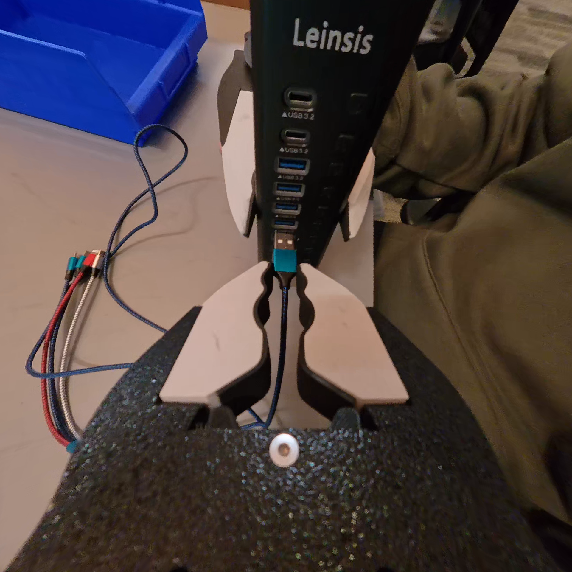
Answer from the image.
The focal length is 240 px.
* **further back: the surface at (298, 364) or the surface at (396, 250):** The surface at (396, 250)
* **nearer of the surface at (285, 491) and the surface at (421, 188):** The surface at (285, 491)
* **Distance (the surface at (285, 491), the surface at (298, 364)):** 0.033 m
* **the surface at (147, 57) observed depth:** 0.354 m
